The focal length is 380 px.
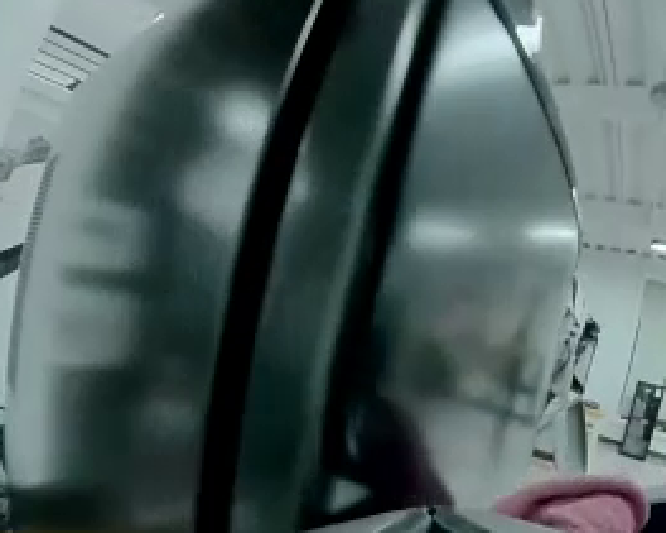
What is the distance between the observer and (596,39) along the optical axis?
171.8 centimetres

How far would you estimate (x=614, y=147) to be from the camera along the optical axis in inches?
101.39

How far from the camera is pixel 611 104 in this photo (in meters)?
1.964

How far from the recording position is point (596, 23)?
162.5 centimetres

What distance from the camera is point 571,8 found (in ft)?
5.342

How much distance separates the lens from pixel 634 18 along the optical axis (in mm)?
1450

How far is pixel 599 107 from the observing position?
2.025 meters
